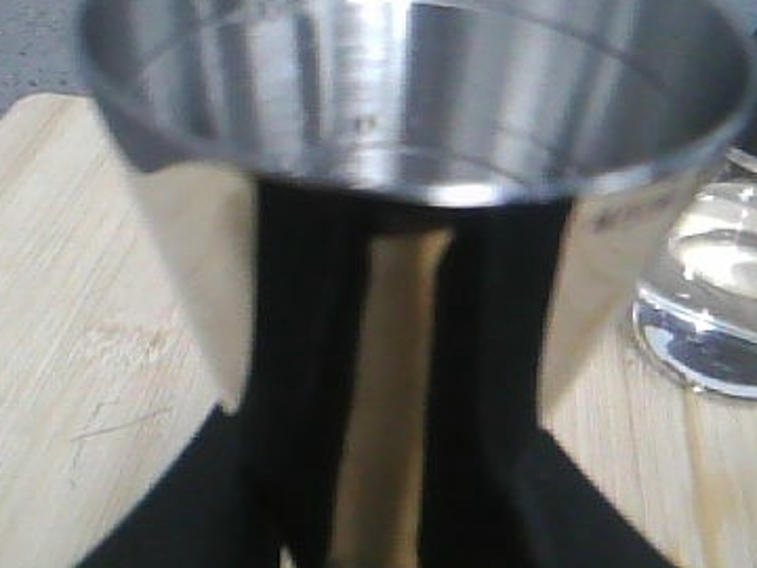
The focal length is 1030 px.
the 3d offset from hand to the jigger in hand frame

0.2 inches to the right, 1.6 inches up and 0.3 inches back to reach the jigger.

